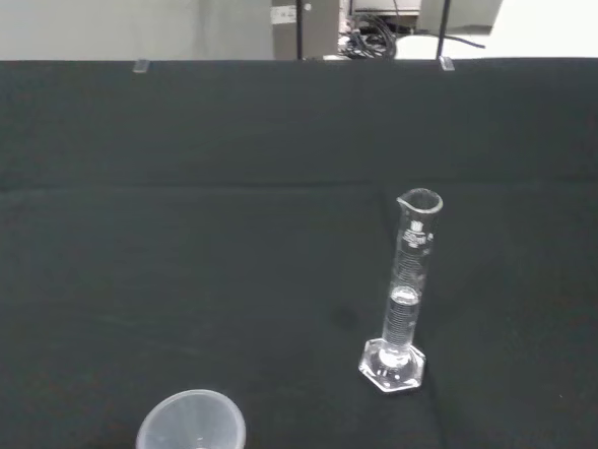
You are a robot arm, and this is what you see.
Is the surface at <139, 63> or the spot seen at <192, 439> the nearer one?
the spot seen at <192, 439>
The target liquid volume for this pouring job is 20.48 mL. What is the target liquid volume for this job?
20.48 mL
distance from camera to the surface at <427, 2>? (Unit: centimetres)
223.4 centimeters
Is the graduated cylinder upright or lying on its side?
Upright.
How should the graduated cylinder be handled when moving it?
Grip gently and avoid tipping it.
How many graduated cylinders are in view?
There is one graduated cylinder in view.
